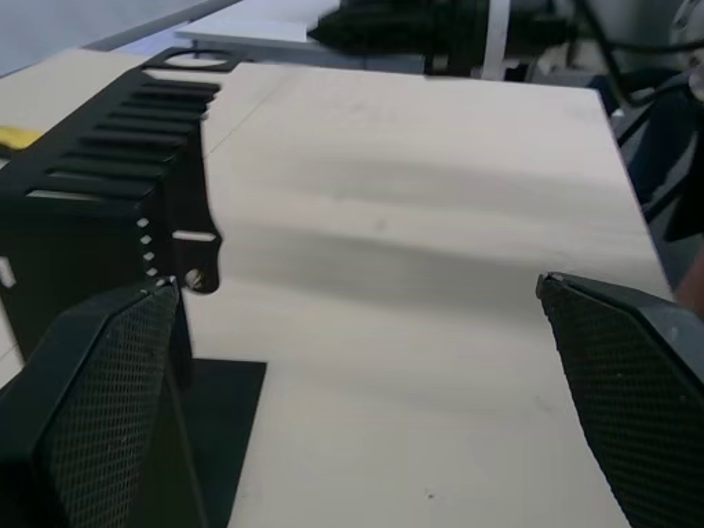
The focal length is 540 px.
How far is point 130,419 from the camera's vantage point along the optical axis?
7.8cm

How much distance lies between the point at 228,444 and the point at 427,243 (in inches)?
8.66

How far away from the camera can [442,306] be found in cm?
36.2

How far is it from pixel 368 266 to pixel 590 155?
30.3 centimetres

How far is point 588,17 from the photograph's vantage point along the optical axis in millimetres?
288

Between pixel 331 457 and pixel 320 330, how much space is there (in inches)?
3.49

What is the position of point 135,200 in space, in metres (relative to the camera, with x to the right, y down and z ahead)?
(-0.058, -0.017, 0.140)

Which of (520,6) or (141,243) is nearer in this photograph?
(141,243)

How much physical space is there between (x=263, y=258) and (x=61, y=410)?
0.34 metres

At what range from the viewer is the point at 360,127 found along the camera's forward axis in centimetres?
59.0

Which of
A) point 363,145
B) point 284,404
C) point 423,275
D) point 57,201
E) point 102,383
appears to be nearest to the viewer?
point 102,383

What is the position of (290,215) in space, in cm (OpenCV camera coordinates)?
(-5.2, -4.0, 44.5)

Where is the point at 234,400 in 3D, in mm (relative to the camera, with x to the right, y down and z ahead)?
(-63, 73, 289)

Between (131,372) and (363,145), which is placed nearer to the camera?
(131,372)

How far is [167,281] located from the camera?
0.329ft

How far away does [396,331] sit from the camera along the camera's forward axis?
13.43 inches

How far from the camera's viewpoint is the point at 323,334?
33.7cm

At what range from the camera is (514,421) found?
29.0 cm

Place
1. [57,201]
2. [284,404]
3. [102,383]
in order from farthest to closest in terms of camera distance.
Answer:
[284,404] → [57,201] → [102,383]

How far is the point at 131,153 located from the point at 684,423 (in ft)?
0.51

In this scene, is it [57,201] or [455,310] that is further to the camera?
[455,310]

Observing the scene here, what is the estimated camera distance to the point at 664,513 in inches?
2.87

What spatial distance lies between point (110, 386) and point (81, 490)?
0.53 inches
